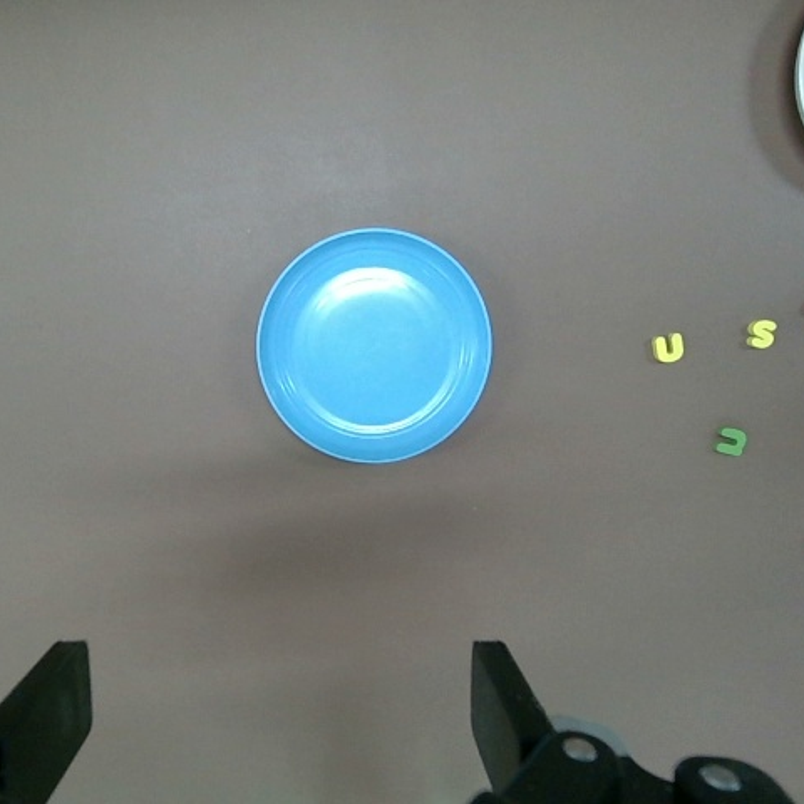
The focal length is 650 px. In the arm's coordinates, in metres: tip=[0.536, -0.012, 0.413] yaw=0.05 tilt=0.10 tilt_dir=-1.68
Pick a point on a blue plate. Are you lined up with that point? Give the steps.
Blue plate: at (376, 339)
Where the gripper would land: (319, 391)
Error right in the picture ≈ 0.049 m
Error up in the picture ≈ 0.045 m
Picture right, in the arm's axes = (cos(yaw), sin(yaw)) = (cos(0.05), sin(0.05)) = (0.999, 0.050)
Picture up, in the arm's axes = (-sin(yaw), cos(yaw)) = (-0.050, 0.999)
Move = error right × picture right + error up × picture up = 0.049 × (0.999, 0.050) + 0.045 × (-0.050, 0.999) = (0.047, 0.047) m
New position = tip + move = (0.536, -0.012) + (0.047, 0.047) = (0.583, 0.035) m
Length of the move = √(0.047² + 0.047²) = 0.066 m
Lined up (within 0.02 m)? 0.066 ≥ 0.02, so no
